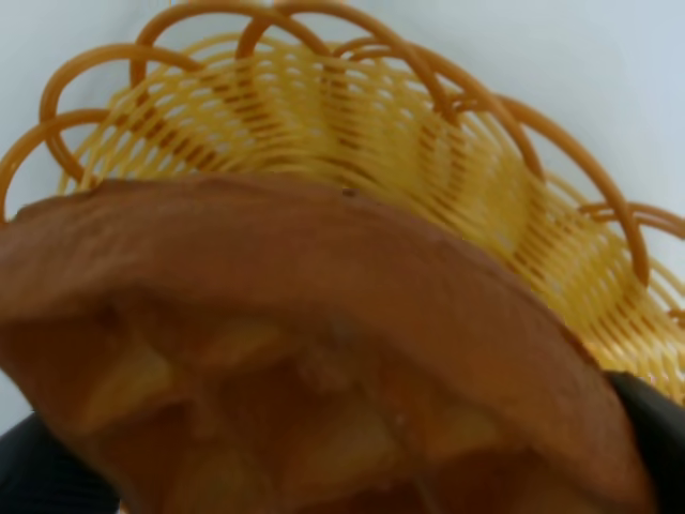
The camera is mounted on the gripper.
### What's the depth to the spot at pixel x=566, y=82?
Roughly 16.0 cm.

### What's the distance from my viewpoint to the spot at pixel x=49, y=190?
Roughly 17.7 cm.

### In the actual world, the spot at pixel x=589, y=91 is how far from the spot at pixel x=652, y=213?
Roughly 3.3 cm.

